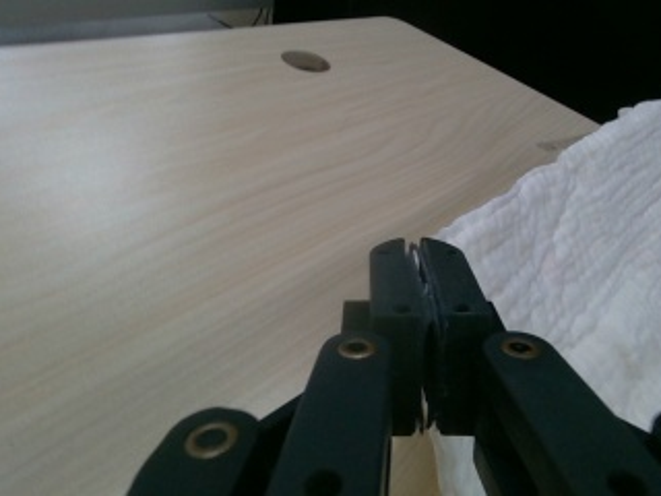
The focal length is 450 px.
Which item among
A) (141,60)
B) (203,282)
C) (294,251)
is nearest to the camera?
(203,282)

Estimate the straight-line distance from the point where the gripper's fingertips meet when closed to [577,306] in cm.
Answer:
12.7

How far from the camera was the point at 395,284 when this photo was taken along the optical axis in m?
0.087

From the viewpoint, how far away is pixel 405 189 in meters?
0.318

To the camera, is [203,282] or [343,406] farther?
[203,282]

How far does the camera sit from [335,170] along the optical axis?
0.317 m

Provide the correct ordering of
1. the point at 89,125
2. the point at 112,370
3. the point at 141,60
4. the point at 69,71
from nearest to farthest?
the point at 112,370 < the point at 89,125 < the point at 69,71 < the point at 141,60

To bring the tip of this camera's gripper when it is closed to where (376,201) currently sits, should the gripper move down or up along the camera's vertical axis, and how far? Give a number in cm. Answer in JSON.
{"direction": "up", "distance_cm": 3.9}

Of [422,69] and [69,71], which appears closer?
[69,71]

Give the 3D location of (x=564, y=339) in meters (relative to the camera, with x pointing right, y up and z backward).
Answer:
(0.102, -0.040, -0.187)

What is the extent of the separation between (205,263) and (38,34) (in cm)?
165.4

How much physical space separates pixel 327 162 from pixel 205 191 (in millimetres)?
91

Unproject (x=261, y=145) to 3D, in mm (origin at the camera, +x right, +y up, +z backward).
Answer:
(-48, 72, -321)

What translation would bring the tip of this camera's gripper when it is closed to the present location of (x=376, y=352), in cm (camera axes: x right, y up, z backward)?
(-1.2, -0.9, 4.3)

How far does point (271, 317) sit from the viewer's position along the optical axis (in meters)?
0.217

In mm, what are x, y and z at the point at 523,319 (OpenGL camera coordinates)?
(79, -29, -178)

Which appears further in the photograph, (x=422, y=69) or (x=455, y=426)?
(x=422, y=69)

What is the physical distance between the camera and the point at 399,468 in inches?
6.94

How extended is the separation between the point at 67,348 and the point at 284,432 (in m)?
0.156

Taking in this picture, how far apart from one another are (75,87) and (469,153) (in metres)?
0.304

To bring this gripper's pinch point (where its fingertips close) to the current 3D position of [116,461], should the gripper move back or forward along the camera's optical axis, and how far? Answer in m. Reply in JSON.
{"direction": "forward", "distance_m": 0.050}

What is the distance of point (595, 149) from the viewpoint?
23.0 centimetres

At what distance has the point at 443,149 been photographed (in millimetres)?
372

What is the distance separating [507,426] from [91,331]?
0.183 m

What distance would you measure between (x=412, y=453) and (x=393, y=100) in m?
0.331

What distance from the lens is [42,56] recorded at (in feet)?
1.151

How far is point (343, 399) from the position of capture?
5.9cm
